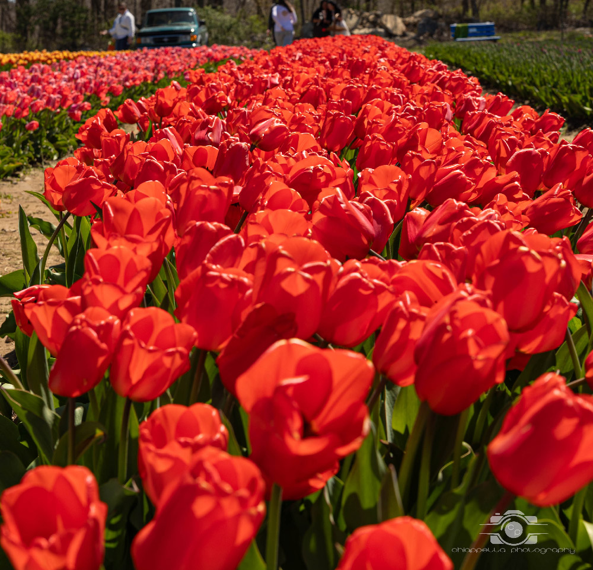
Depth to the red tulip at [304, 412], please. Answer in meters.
0.540 m.
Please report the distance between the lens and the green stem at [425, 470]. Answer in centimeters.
65.2 cm.
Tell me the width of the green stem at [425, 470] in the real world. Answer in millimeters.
7 mm.
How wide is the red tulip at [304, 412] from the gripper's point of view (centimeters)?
7.6 cm.
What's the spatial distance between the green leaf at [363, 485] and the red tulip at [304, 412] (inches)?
5.2 in.
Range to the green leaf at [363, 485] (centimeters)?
64.6 cm.
